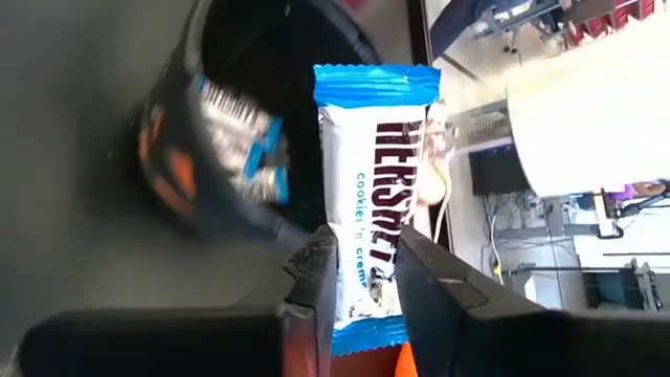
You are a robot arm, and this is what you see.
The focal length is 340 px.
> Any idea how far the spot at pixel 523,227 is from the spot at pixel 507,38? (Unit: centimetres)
I'd say 261.8 cm.
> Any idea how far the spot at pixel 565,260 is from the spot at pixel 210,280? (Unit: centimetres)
I'd say 407.8 cm.
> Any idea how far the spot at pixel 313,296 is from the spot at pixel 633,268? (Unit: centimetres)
I'd say 422.5 cm.
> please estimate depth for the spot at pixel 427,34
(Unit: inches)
Around 24.5 in.
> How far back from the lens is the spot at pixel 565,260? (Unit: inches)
About 135.5 in.
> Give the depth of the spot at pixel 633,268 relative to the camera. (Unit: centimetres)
I'd say 313.1 cm.
